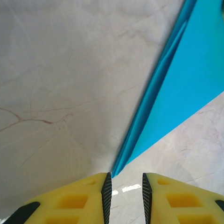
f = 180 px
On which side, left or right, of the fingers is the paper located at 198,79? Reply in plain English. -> Compared with the jaws, the paper located at 198,79 is off to the right.
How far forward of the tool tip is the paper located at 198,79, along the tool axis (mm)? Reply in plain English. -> To be level with the paper located at 198,79, the gripper must still advance 59 mm.
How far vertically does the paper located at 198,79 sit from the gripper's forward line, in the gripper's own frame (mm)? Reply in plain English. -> According to the wrist camera, the paper located at 198,79 sits relative to the claw's center line at 36 mm up.
